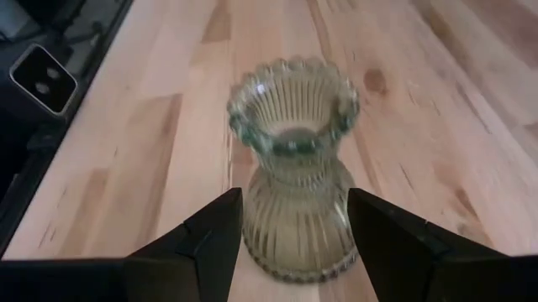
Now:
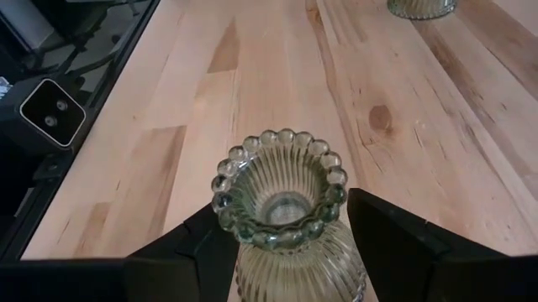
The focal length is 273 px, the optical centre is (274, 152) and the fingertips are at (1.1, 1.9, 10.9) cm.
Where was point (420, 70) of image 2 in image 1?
[413, 36]
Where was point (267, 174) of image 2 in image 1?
[277, 105]
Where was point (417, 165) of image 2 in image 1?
[411, 122]
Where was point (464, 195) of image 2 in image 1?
[456, 146]
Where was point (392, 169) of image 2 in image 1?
[387, 127]
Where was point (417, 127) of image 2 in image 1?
[410, 87]
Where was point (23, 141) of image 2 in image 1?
[15, 108]
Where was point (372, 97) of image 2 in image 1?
[366, 62]
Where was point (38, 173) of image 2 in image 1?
[31, 143]
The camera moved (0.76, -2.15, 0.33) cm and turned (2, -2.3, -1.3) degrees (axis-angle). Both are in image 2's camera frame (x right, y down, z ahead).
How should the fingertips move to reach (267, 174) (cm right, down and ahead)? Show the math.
In image 1: (277, 105)
Lens distortion: small
With the camera's turn undone = (277, 105) rotated by (-2, 2.3, 1.3) degrees = (289, 115)
Disparity in y = 115 - 174 = -59 px
Pixels from centre = 115 - 152 = -37 px
Depth = (focal length * move down - pixels from centre * move ahead) / disparity = (273 * (-2.15) - (-37) * 0.33) / (-59) = (-586.95 - (-12.21)) / (-59) = -574.74 / (-59) = 9.7 cm
Right of the camera = (x - centre x) * depth / focal length = (267 - 274) * 9.7 / 273 = -0.2 cm
Down from the camera = (y - centre y) * depth / focal length = (174 - 152) * 9.7 / 273 = 0.8 cm
From the fingertips = (right, down, depth) - fingertips = (-0.2, 0.8, 9.7) - (1.1, 1.9, 10.9) = (-1.3, -1.1, -1.2) cm
Is that point where the fingertips would close? maybe
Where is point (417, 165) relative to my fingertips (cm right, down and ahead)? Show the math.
In image 1: (411, 122)
Lens distortion: small
With the camera's turn undone = (411, 122) rotated by (-2, 2.3, 1.3) degrees = (425, 134)
Disparity in y = 134 - 165 = -31 px
Pixels from centre = 134 - 152 = -18 px
Depth = (focal length * move down - pixels from centre * move ahead) / disparity = (273 * (-2.15) - (-18) * 0.33) / (-31) = (-586.95 - (-5.94)) / (-31) = -581.01 / (-31) = 18.7 cm
Right of the camera = (x - centre x) * depth / focal length = (417 - 274) * 18.7 / 273 = 9.8 cm
Down from the camera = (y - centre y) * depth / focal length = (165 - 152) * 18.7 / 273 = 0.9 cm
From the fingertips = (right, down, depth) - fingertips = (9.8, 0.9, 18.7) - (1.1, 1.9, 10.9) = (8.7, -1.0, 7.8) cm
Is that point where the fingertips would close? no
